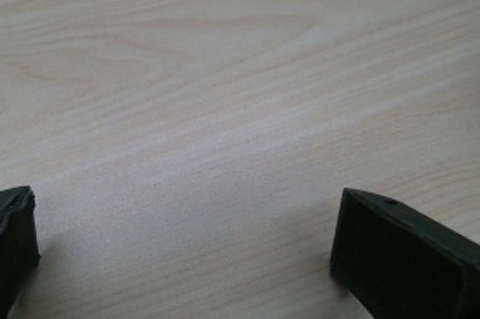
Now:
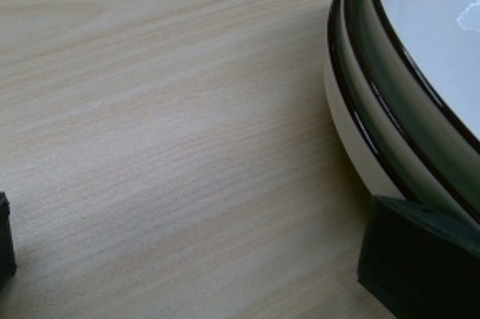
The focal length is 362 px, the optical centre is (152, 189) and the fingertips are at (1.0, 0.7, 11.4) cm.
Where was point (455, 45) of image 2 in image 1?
out of view
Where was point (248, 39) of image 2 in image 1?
out of view
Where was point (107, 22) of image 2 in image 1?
[320, 35]
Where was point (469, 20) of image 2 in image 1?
out of view
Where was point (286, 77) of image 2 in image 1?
out of view
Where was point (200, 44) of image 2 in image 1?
[427, 58]
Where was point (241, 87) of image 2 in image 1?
out of view
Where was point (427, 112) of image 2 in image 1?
out of view
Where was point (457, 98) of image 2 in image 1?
out of view
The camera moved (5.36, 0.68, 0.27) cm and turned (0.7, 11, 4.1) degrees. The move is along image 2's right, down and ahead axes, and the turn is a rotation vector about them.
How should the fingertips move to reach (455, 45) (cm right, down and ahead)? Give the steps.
In image 1: out of view, so can't triangulate
Depth by eye ≈ 14.5 cm
Right of the camera ≈ 12.3 cm
Down from the camera ≈ -5.8 cm
Offset = (right, down, depth) - fingertips = (12.3, -5.8, 14.5) - (1.0, 0.7, 11.4) = (11.3, -6.5, 3.1) cm
Between the fingers? no
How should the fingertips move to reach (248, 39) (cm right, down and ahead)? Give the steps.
In image 1: out of view, so can't triangulate
Depth by eye ≈ 15.8 cm
Right of the camera = (x - centre x) * depth / focal length = (248 - 152) * 15.8 / 362 = 4.2 cm
Down from the camera = (y - centre y) * depth / focal length = (39 - 189) * 15.8 / 362 = -6.5 cm
Offset = (right, down, depth) - fingertips = (4.2, -6.5, 15.8) - (1.0, 0.7, 11.4) = (3.2, -7.2, 4.4) cm
Between the fingers? no
